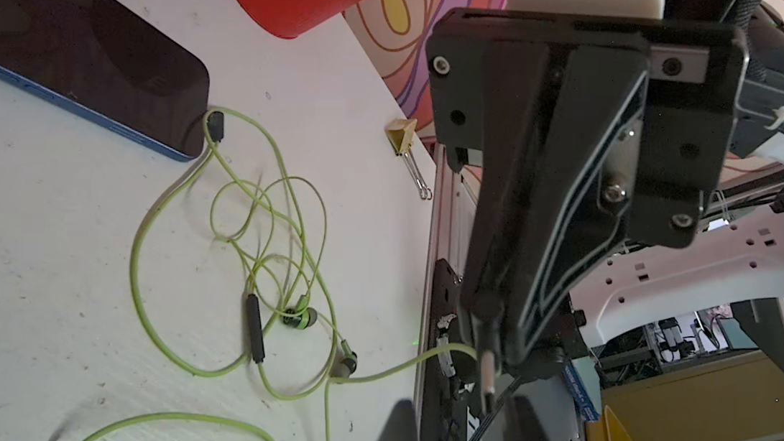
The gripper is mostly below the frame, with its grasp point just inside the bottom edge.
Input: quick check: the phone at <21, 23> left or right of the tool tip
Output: Left.
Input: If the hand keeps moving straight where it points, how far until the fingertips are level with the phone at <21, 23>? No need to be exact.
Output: 16 cm.
